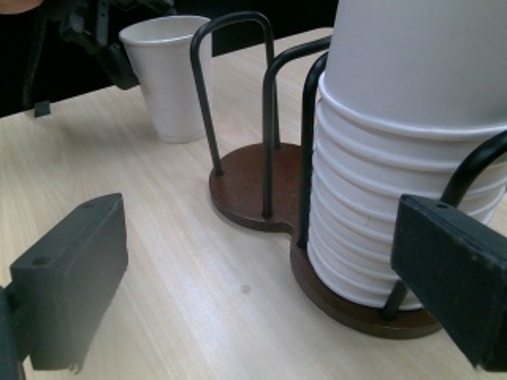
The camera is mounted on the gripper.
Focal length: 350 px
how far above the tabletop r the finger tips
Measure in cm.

The tool tip's height over the tabletop is 11.3 cm.

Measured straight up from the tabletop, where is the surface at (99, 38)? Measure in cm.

The surface at (99, 38) is 11.5 cm above the tabletop.

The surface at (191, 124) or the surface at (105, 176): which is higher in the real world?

Of the surface at (191, 124) and the surface at (105, 176), the surface at (191, 124) is higher.

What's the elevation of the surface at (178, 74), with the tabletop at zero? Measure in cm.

The surface at (178, 74) is 7.5 cm above the tabletop.

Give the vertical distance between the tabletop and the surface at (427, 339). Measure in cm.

The surface at (427, 339) is 0.0 cm above the tabletop.

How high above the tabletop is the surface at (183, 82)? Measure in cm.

Relative to the tabletop, the height of the surface at (183, 82) is 6.7 cm.

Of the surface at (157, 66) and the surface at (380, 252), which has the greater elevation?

Of the surface at (157, 66) and the surface at (380, 252), the surface at (157, 66) is higher.

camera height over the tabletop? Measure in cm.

The camera is 19.0 cm above the tabletop.

